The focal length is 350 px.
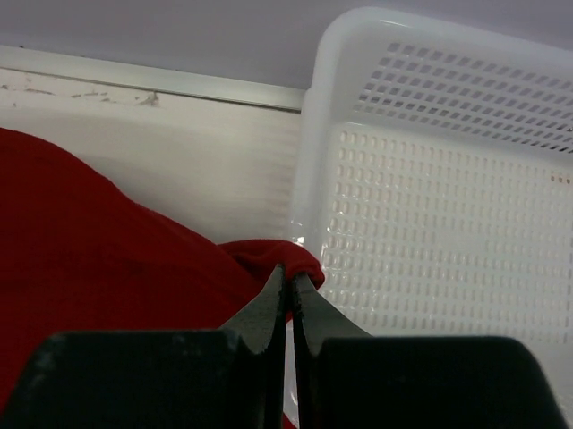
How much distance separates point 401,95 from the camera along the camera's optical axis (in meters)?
0.281

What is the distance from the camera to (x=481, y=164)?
0.336 meters

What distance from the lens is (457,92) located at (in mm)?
272

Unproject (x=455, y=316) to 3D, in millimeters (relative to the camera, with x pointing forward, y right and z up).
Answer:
(323, 149, -89)

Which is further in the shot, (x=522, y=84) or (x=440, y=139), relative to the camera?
(x=440, y=139)

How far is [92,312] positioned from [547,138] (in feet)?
1.325

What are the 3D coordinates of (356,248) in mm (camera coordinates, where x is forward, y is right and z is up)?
(311, 55, -25)

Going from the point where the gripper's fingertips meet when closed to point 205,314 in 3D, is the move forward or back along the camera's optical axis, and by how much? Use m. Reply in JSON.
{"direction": "forward", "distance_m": 0.086}

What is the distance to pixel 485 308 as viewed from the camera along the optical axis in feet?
1.075

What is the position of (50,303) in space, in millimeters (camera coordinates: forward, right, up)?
(233, -163, -56)

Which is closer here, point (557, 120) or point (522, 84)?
point (522, 84)

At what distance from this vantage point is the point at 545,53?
234 mm

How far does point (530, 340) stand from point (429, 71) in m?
0.270

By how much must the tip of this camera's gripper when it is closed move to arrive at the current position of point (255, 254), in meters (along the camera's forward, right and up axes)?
(0.053, -0.020, -0.002)

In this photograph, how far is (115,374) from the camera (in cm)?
3.2

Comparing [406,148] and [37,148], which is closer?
[37,148]

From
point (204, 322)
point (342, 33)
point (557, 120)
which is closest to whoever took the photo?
point (342, 33)

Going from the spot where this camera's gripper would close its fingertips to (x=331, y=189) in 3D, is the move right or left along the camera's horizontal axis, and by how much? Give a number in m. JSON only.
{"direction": "right", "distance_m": 0.035}

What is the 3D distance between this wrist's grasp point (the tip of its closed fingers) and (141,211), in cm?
12.8

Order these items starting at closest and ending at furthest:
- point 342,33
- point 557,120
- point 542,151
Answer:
point 342,33, point 557,120, point 542,151

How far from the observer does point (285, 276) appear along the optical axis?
125mm

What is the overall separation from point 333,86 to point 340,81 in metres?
0.054

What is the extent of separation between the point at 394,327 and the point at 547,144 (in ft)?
0.741

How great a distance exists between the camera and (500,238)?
1.098 ft

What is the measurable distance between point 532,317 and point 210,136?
345mm

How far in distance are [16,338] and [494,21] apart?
37.4 centimetres

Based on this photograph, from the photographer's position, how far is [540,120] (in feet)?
0.969
